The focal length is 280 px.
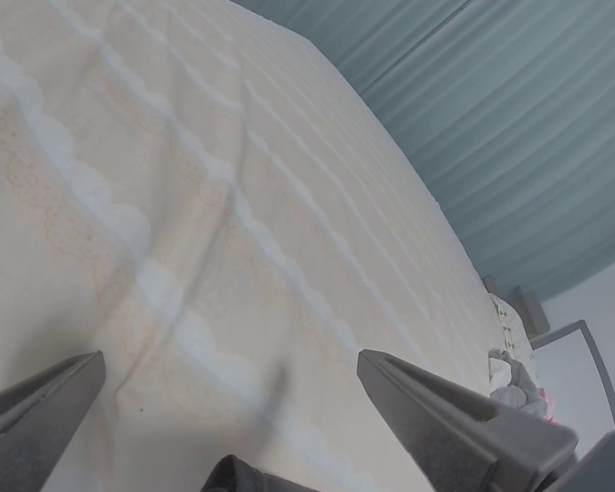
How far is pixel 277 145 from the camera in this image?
0.244m

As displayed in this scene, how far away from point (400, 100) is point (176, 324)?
1.512m

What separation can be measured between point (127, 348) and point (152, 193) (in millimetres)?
71

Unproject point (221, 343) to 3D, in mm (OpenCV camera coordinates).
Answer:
(-36, 44, 116)

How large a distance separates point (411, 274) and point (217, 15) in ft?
1.578

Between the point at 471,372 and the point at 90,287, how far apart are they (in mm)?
559

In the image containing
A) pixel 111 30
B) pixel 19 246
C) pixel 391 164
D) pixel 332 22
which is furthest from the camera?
pixel 332 22

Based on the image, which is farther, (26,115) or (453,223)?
(453,223)

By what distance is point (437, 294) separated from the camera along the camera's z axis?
0.451m

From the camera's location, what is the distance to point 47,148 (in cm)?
7.9

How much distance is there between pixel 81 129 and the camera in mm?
95

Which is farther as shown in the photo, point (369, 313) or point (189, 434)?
point (369, 313)

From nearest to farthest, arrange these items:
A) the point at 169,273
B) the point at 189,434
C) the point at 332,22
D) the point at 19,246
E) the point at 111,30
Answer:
the point at 19,246, the point at 189,434, the point at 169,273, the point at 111,30, the point at 332,22

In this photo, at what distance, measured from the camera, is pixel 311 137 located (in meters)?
0.325

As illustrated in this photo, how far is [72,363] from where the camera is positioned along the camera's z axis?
0.060 m

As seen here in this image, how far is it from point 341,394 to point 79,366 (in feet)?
0.481

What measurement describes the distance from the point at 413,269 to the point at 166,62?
1.249ft

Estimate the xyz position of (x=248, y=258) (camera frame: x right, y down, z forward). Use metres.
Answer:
(-0.032, 0.007, 0.152)

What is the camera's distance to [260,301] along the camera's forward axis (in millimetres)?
146

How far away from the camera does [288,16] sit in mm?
1212

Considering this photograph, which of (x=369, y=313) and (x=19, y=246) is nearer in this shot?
(x=19, y=246)

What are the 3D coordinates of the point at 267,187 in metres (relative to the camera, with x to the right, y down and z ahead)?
(-0.028, -0.042, 0.198)

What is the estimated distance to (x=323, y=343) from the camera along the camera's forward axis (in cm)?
17.2
